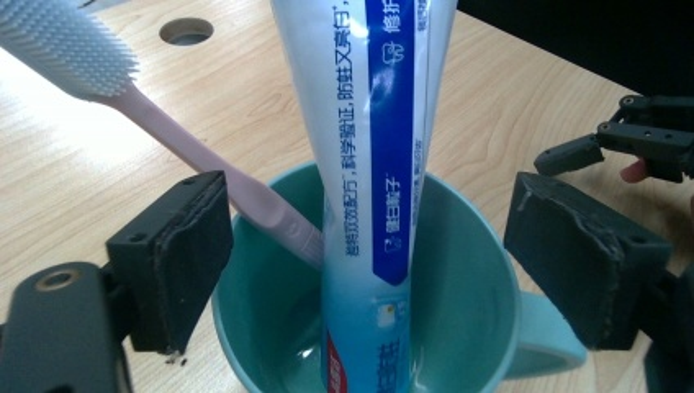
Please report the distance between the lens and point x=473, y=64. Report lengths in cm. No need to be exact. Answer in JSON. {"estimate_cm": 34}
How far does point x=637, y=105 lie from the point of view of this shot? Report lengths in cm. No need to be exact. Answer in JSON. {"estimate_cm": 23}
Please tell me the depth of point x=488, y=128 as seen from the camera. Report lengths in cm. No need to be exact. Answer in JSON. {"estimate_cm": 29}
